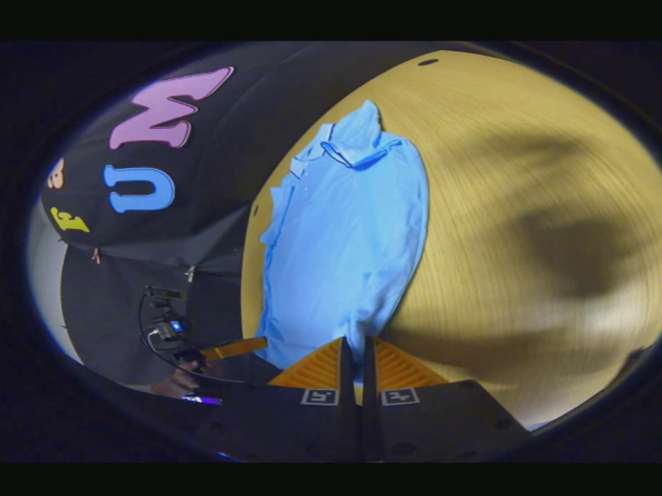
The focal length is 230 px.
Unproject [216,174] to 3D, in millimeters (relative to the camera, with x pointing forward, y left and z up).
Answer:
(698, 427, 305)

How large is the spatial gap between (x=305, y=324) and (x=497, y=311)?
244 mm

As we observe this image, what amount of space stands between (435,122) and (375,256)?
179 mm

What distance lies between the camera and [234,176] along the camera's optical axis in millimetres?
760

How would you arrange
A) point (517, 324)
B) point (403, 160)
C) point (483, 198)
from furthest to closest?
point (403, 160) → point (483, 198) → point (517, 324)

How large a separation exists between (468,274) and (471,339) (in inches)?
2.04

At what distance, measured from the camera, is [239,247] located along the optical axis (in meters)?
1.10

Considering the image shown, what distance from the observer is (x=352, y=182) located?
0.894ft

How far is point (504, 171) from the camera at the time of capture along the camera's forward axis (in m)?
0.12

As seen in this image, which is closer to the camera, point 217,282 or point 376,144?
point 376,144

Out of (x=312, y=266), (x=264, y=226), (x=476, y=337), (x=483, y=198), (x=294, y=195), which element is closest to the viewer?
(x=476, y=337)

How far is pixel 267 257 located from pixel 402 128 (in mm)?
405

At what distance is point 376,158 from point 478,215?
5.76 inches

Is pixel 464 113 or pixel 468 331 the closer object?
pixel 468 331

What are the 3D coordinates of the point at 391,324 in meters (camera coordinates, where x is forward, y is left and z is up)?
(0.172, -0.050, -0.074)

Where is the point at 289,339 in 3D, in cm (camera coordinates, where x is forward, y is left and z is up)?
(31.3, 6.7, -16.1)

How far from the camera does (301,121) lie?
610 millimetres

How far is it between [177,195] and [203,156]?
0.708 feet

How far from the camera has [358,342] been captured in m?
0.12

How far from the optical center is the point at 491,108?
0.12 metres

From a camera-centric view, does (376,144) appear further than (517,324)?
Yes

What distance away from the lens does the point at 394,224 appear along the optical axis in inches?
7.50

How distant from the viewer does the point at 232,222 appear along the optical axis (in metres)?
1.03
